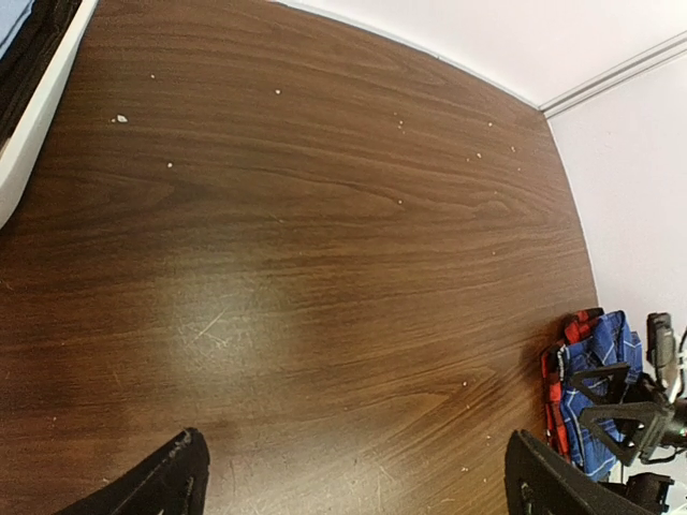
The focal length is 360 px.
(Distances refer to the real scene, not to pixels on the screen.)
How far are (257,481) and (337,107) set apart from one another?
1.068 ft

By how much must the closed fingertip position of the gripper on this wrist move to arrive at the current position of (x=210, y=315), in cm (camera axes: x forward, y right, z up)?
(13.2, -9.5, 2.2)

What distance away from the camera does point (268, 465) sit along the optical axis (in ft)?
0.726

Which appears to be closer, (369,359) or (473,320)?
(369,359)

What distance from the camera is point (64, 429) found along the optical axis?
155mm

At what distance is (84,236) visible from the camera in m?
0.187

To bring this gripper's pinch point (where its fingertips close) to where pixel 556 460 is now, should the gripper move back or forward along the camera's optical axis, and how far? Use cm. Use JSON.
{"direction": "back", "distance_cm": 2.3}

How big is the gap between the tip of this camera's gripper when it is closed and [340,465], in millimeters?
185

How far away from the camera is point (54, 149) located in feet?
0.592

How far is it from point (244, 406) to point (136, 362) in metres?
0.077

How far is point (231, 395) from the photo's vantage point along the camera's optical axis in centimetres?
22.0

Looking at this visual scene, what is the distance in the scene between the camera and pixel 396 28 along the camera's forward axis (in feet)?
1.408

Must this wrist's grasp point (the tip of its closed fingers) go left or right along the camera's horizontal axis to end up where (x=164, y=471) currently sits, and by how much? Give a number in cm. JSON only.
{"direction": "left", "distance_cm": 4.6}

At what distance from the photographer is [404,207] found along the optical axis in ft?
1.127

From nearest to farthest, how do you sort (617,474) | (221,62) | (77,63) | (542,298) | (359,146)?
(77,63) < (221,62) < (359,146) < (542,298) < (617,474)

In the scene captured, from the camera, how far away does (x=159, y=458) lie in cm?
7.2

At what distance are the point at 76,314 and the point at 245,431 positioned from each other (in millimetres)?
134

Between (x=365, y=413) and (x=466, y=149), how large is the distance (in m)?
0.339

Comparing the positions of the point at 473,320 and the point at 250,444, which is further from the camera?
the point at 473,320

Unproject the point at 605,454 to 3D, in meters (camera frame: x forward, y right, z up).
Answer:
(0.385, 0.365, -0.268)

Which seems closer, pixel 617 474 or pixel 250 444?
pixel 250 444

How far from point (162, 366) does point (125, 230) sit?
0.091 metres

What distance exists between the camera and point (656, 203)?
0.517 meters

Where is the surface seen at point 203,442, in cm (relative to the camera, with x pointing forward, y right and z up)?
(9.4, -4.5, -5.2)

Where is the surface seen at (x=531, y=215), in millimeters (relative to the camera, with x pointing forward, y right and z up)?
(495, 270, 80)

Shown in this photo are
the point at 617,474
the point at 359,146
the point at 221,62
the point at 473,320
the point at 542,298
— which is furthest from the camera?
the point at 617,474

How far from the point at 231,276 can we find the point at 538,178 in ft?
1.709
